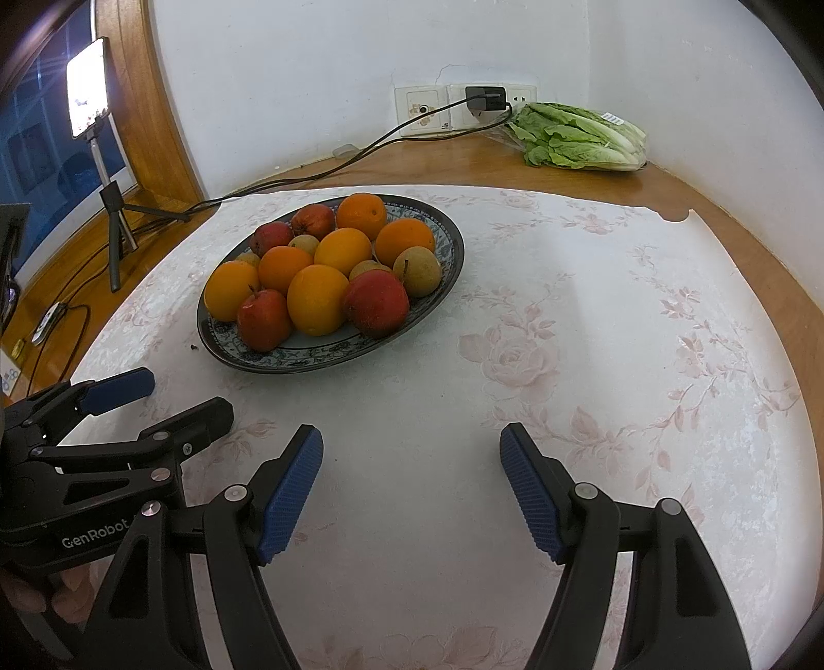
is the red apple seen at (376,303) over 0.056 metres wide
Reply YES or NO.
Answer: NO
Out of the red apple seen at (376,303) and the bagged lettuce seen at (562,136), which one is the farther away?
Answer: The bagged lettuce is more distant.
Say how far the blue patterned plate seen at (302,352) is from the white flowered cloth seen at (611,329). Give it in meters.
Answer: Approximately 0.166 metres.
